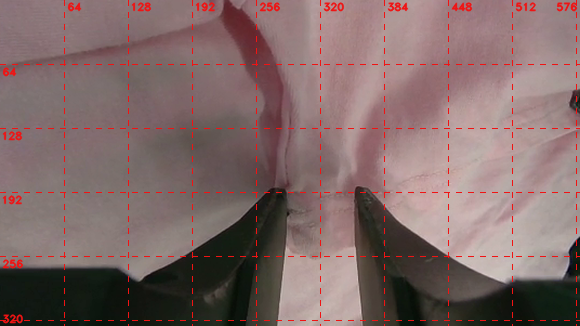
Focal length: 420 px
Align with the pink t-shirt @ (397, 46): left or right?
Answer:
For alignment with the pink t-shirt @ (397, 46), the direction of travel is right.
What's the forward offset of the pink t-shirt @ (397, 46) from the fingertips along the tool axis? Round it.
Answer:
Only counting the approach direction, the pink t-shirt @ (397, 46) is forward of the fingertip plane by 4 centimeters.
